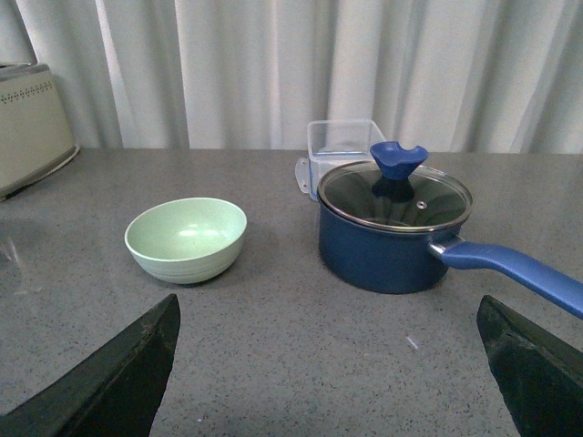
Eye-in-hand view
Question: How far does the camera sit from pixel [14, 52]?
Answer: 70.4 centimetres

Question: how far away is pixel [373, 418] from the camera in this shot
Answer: 27.5 centimetres

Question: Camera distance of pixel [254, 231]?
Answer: 50.2 centimetres

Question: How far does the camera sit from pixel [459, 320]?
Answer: 36.0 centimetres

